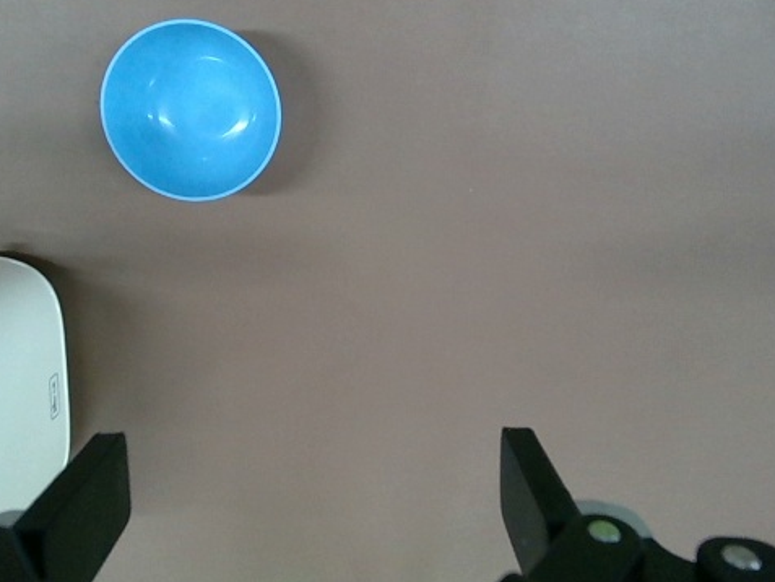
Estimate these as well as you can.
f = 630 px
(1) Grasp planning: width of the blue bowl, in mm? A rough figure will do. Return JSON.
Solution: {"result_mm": 135}
